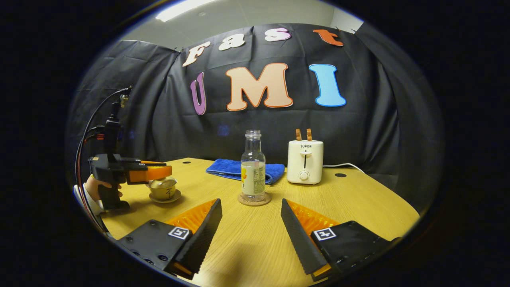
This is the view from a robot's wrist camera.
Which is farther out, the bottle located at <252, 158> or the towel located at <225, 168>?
The towel
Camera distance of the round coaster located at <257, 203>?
About 286 millimeters
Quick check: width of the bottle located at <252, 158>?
About 55 millimeters
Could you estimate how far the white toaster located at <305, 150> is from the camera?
About 379 millimeters
